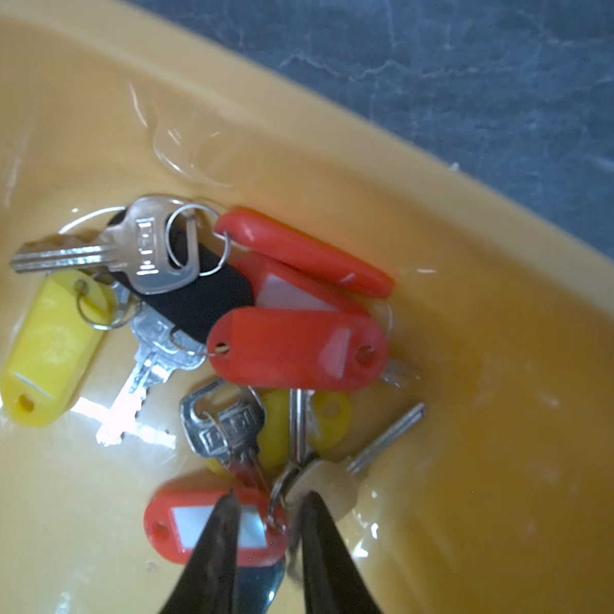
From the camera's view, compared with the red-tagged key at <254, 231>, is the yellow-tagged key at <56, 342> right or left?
left

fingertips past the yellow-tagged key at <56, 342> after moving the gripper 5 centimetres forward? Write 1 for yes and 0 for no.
1

